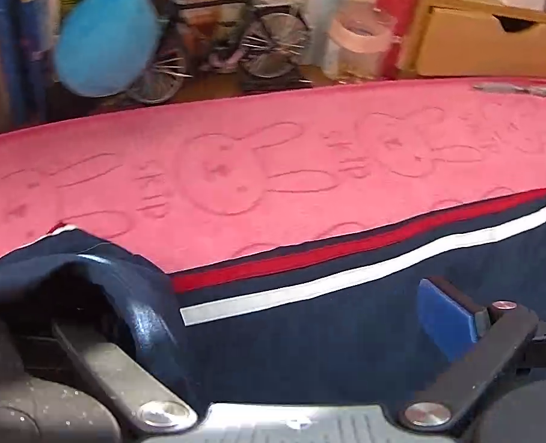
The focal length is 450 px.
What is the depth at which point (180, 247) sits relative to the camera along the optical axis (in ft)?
0.747

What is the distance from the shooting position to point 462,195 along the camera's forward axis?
279 mm

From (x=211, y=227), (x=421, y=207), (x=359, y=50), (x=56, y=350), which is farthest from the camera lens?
(x=359, y=50)

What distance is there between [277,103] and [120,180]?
0.426 ft

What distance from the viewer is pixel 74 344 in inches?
3.22

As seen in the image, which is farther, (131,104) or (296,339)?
(131,104)

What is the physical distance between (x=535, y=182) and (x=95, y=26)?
322mm

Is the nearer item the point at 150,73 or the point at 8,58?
the point at 8,58

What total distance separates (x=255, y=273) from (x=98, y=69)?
0.532ft

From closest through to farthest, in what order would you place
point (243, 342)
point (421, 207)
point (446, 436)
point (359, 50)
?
1. point (446, 436)
2. point (243, 342)
3. point (421, 207)
4. point (359, 50)

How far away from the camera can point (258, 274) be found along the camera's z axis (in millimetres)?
213

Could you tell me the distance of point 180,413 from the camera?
0.214 feet

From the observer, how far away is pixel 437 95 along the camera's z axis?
35.5 centimetres

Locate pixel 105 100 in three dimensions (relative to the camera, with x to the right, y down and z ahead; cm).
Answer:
(-12.1, -8.4, 29.9)

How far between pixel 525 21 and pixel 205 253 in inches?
15.19

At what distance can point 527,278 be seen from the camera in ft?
0.730

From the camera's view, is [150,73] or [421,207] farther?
[150,73]

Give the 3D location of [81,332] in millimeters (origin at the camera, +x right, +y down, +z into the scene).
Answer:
(-41, 24, 88)

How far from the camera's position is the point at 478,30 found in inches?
14.38

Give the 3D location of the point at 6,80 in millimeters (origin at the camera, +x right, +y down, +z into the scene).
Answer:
(-187, -92, 264)

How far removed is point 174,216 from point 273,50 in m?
0.179

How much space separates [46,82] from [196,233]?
6.37 inches

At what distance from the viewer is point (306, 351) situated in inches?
7.54
